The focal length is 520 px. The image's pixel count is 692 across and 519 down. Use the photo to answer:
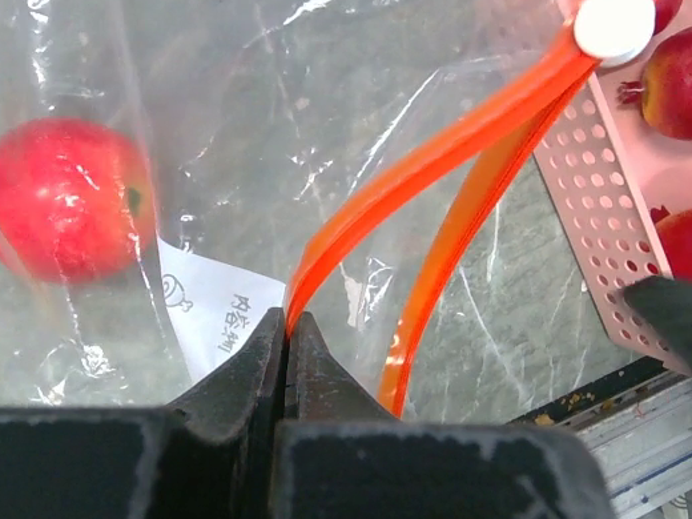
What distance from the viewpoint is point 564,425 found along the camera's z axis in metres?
0.405

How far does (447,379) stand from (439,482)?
344mm

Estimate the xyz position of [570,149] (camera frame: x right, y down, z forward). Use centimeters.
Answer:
(13.5, -6.6, 32.1)

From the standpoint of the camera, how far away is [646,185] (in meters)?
0.394

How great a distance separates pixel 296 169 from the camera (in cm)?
32.1

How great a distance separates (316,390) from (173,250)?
238 millimetres

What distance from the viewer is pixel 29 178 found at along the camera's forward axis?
213 millimetres

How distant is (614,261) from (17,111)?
37.0 cm

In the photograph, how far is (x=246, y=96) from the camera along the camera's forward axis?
309mm

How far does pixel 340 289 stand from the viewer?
0.335 metres

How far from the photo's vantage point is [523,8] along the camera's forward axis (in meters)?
0.358

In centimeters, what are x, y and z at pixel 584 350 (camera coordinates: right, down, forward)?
(17.6, 6.7, 39.5)

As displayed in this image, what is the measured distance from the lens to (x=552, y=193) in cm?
36.6

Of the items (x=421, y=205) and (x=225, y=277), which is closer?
(x=225, y=277)

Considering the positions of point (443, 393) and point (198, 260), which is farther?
point (443, 393)

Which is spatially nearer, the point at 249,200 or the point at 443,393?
the point at 249,200

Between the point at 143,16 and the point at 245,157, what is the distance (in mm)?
98

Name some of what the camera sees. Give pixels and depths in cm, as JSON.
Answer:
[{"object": "orange zipper strip", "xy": [449, 161], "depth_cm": 12.2}, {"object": "white slider", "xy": [615, 23], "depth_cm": 11.3}]
